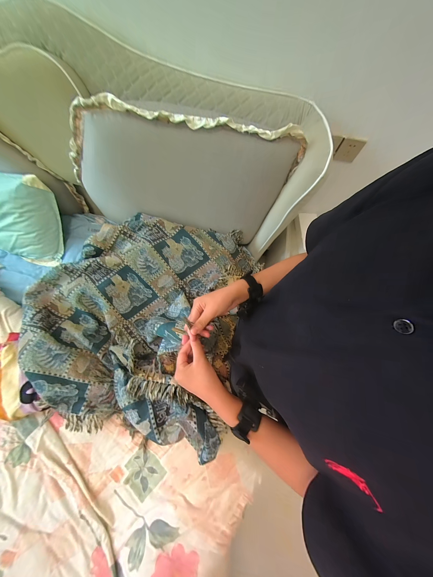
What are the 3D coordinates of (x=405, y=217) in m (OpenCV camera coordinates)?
(0.175, -0.066, 0.169)

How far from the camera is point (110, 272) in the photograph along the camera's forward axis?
741 millimetres

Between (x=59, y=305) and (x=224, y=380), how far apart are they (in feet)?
2.399

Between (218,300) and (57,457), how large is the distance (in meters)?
0.784

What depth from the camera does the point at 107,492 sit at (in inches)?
22.75

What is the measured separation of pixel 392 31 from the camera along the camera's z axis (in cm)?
32.4

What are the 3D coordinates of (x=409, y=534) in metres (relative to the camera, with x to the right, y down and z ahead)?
(0.121, 0.154, 0.114)

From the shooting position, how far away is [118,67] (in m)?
0.555

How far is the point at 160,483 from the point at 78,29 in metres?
1.365

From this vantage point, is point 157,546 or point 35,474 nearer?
point 157,546

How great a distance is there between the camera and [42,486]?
0.594 metres

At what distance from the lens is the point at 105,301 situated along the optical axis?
717mm

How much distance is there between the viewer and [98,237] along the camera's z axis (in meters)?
0.774

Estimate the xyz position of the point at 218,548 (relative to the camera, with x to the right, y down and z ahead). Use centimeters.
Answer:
(0.6, 76.2, 53.3)

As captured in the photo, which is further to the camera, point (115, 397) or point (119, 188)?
point (119, 188)

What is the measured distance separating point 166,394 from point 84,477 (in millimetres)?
382

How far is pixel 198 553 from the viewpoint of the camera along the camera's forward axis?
52.1 cm

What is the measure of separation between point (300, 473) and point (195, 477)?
1.656ft

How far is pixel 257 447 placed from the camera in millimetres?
276

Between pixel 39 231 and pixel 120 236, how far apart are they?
407 millimetres

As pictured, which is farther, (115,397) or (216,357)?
(216,357)
